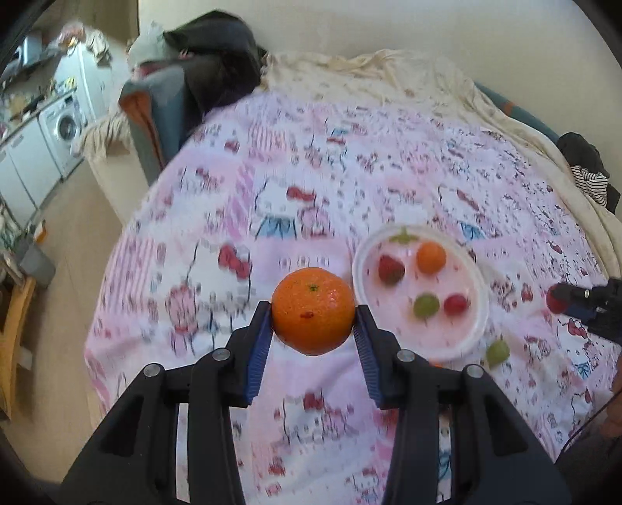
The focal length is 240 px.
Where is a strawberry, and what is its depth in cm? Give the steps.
Pixel: (392, 269)
Endpoints: (378, 265), (403, 277)
Size in the image = √((403 - 378)² + (277 - 265)²) = 28 px
Actual size ≈ 3.4 cm
Depth = focal length · actual size / size in the image = 240 · 3.4 / 28 = 29.1 cm
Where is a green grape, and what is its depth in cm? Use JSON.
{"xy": [426, 305], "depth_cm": 25.0}
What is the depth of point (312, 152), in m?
0.44
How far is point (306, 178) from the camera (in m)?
0.39
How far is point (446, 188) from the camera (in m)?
0.41
